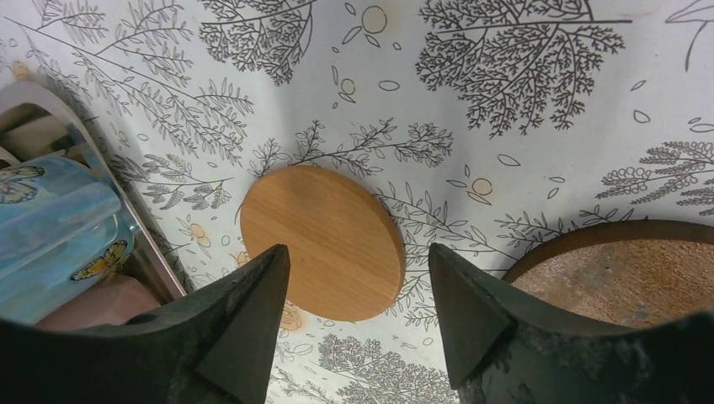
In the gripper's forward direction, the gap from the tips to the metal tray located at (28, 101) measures 4 inches.
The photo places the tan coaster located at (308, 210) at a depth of 7 inches.
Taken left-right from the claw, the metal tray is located 7 inches to the left.
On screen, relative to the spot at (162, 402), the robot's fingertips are higher.
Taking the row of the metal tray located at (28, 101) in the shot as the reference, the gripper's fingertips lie below it.
